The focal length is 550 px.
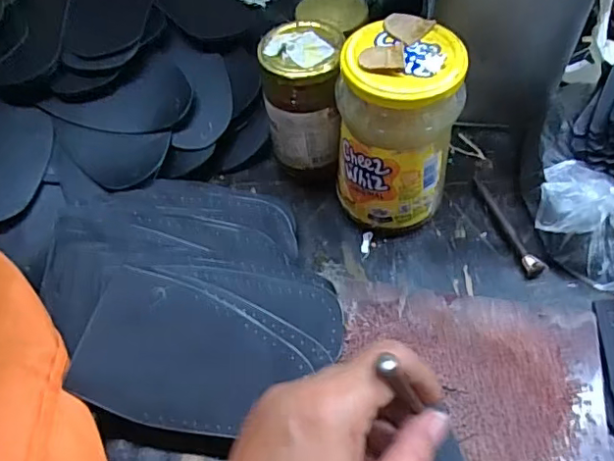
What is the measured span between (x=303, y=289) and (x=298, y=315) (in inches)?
0.69

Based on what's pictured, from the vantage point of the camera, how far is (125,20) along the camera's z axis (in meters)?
0.479

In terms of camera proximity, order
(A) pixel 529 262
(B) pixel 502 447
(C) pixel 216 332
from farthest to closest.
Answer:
1. (A) pixel 529 262
2. (C) pixel 216 332
3. (B) pixel 502 447

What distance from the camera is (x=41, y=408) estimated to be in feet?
0.997

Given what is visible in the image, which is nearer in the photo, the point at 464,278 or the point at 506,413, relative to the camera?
the point at 506,413

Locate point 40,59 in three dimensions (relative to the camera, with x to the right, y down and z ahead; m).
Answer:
(-0.228, -0.146, 0.468)

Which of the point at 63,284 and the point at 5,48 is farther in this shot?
the point at 5,48

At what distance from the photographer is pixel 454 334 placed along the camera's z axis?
1.109ft

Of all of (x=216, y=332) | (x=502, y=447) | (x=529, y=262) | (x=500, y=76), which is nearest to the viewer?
(x=502, y=447)

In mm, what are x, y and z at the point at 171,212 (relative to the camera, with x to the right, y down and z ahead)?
(-99, -13, 399)

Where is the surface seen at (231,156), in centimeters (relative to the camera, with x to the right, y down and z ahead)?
(-6.3, -6.2, 45.5)

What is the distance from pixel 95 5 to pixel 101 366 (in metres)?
0.330

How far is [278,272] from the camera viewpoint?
353 mm

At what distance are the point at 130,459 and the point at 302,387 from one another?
0.532 ft

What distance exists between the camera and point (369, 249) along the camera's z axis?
400 mm

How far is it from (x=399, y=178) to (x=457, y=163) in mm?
108

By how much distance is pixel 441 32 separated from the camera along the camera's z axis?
1.074 feet

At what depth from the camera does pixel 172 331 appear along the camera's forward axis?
0.334 m

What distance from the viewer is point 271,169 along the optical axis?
456 millimetres

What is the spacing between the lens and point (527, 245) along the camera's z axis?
1.284 feet

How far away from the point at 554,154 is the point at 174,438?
31.4cm

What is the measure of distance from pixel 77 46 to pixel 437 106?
31.9 centimetres

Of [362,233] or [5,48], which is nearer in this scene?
[362,233]
